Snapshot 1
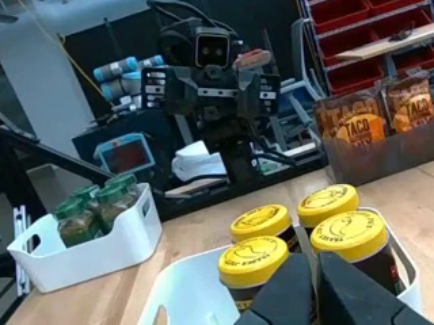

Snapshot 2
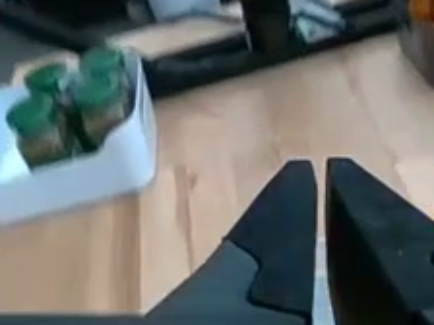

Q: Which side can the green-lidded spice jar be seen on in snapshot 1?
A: Left
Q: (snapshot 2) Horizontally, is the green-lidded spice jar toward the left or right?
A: Left
